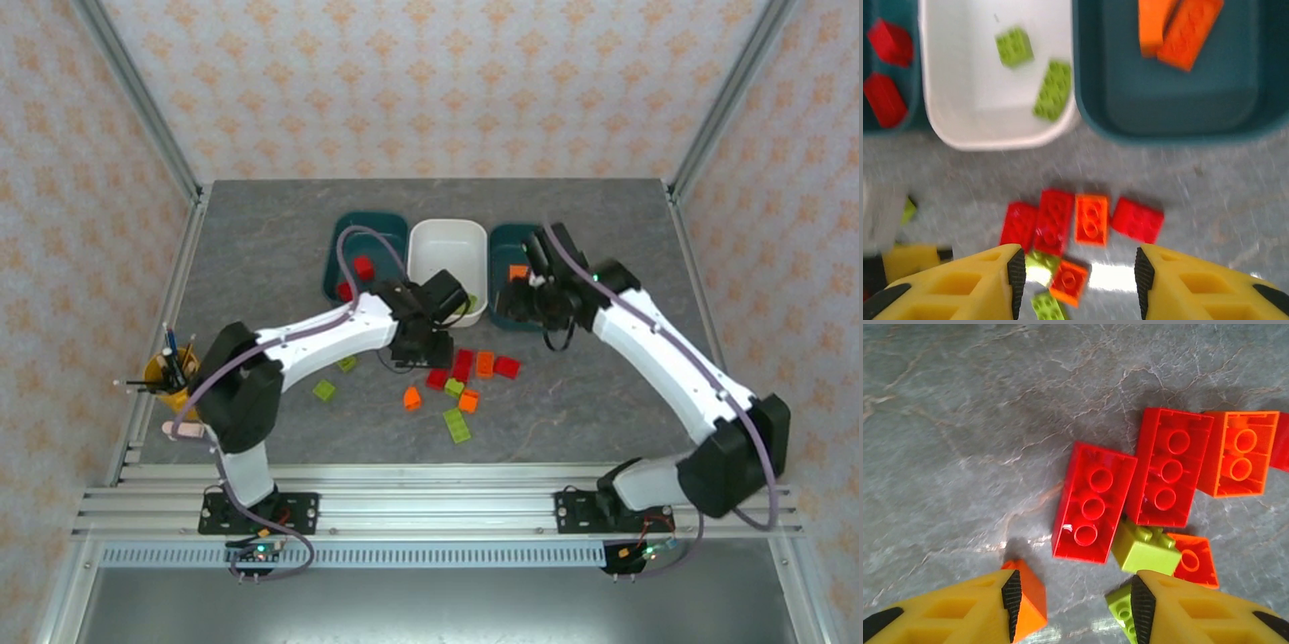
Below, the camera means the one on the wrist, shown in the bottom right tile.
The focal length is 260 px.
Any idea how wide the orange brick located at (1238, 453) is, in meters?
0.036 m
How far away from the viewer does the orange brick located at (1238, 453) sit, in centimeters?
14.8 cm
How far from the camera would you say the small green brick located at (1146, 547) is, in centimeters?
14.1 cm
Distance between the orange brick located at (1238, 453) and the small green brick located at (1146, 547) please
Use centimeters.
7.6 cm
